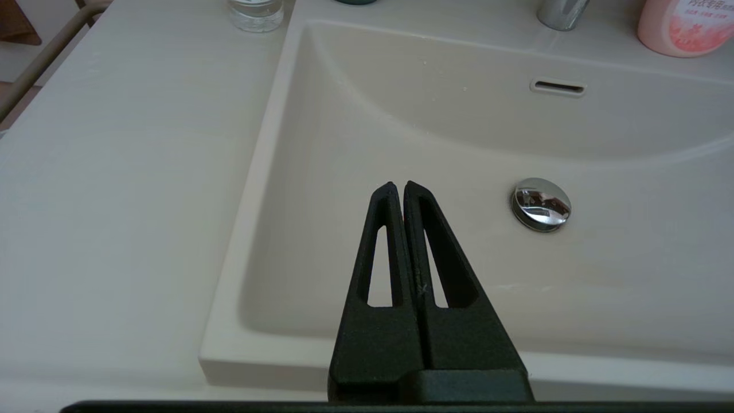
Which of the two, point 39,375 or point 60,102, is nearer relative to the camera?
point 39,375

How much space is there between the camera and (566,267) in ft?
1.334

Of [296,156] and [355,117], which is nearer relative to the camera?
[296,156]

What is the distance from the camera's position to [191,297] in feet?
0.963

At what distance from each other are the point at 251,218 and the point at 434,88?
288 millimetres

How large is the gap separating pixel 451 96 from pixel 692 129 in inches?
12.13

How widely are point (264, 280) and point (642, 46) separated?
1.660ft

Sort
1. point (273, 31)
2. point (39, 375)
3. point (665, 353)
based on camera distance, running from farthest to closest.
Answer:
point (273, 31), point (665, 353), point (39, 375)

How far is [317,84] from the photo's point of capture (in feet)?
1.318

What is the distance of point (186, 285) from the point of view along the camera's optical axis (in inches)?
11.72

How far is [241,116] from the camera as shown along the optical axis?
15.41 inches

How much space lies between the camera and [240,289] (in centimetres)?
22.5

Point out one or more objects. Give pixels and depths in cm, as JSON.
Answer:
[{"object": "basin", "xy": [402, 127], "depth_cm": 46.7}]

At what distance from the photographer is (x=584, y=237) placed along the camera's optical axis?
16.91 inches

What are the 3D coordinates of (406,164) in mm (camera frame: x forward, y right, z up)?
(450, 47, 58)

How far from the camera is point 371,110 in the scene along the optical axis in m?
0.452

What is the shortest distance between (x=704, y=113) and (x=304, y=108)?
477 mm

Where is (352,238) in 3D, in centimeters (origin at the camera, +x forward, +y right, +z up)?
(36.9, -1.5, -2.5)
